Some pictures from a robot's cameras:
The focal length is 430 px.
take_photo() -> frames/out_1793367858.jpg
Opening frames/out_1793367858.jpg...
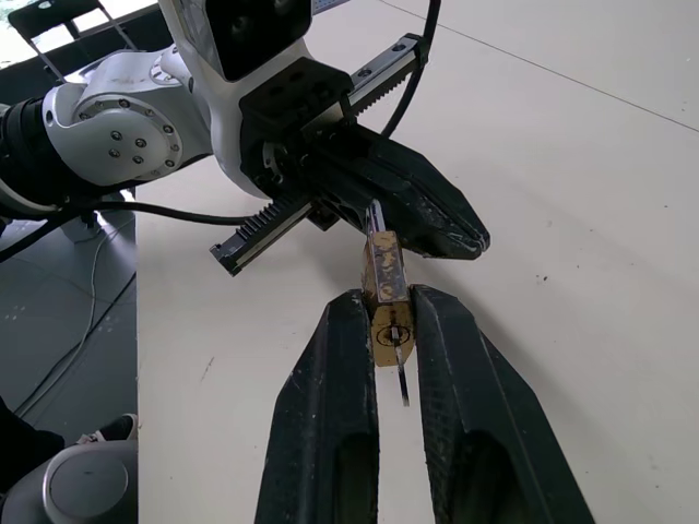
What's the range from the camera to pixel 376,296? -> 9.6 cm.
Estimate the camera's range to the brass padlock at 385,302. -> 9.4 cm.
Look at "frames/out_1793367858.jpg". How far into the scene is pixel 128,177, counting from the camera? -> 23.6 cm.
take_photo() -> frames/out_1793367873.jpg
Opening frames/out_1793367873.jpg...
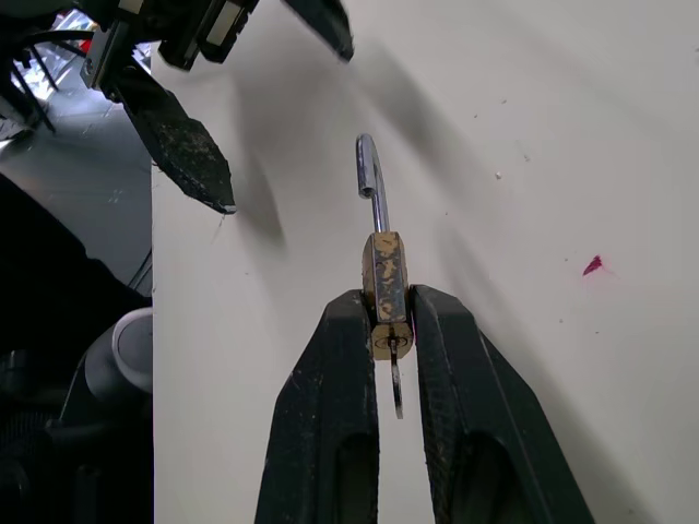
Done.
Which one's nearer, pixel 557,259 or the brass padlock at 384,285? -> The brass padlock at 384,285.
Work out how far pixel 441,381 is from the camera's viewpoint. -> 6.8 cm.
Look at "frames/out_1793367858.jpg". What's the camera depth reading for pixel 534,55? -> 39.5 cm.
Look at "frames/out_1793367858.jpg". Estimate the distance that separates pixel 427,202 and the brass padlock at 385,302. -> 5.7 cm.
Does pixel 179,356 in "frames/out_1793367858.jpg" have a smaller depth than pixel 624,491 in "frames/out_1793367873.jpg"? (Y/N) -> N.
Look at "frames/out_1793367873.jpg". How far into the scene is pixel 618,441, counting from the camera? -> 10.7 cm.
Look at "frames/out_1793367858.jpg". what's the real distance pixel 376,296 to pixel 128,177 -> 19.6 cm.
